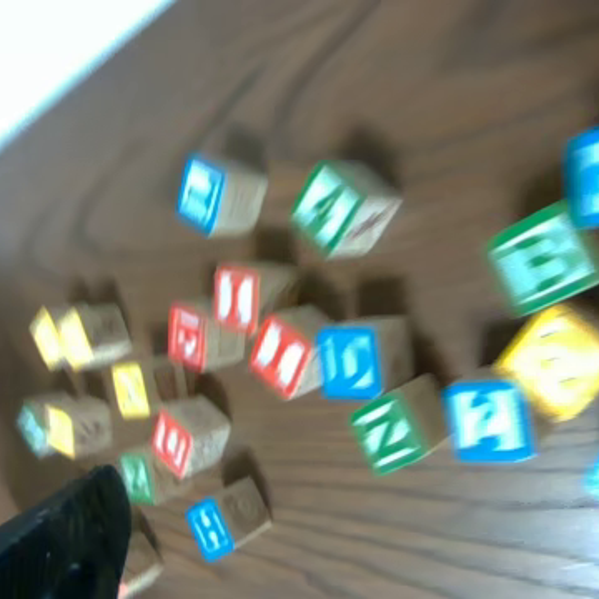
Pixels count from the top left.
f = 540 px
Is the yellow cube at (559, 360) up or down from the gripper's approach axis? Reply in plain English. For pointing at the yellow cube at (559, 360), the required vertical shift in the tool frame is down.
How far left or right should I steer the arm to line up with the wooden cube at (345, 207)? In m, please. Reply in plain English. The lateral offset of the wooden cube at (345, 207) from the gripper fingertips is 0.014 m to the left.
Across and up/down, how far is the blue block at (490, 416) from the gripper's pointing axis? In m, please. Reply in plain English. To center the blue block at (490, 416) on the tool axis, the gripper moves 0.042 m to the right and 0.053 m down.
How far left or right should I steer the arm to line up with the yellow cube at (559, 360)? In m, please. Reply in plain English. The lateral offset of the yellow cube at (559, 360) from the gripper fingertips is 0.062 m to the right.
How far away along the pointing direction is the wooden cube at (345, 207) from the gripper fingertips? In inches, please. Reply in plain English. Projected onto the approach axis, the distance from the fingertips to the wooden cube at (345, 207) comes to 5.9 in.
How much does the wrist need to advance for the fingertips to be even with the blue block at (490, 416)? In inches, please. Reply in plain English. Along the gripper's pointing direction, the blue block at (490, 416) lies ahead of the fingertips by 3.6 in.
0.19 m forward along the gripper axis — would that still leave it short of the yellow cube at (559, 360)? no
